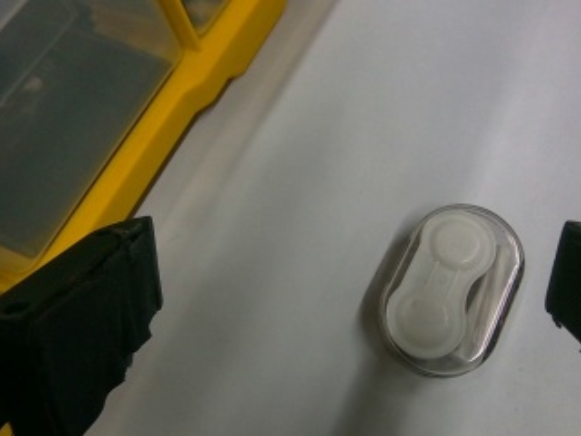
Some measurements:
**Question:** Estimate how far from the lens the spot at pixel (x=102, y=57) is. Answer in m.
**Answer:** approx. 0.143 meters

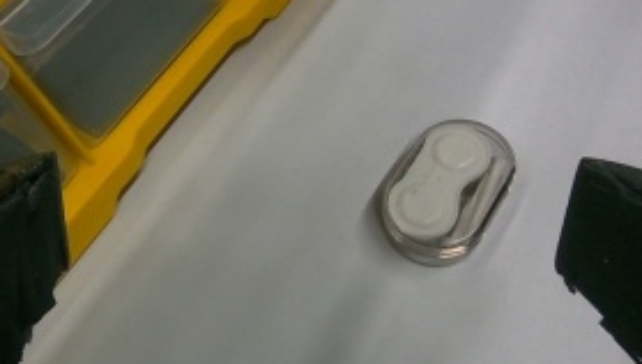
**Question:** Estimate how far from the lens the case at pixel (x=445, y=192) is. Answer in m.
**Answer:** approx. 0.206 meters

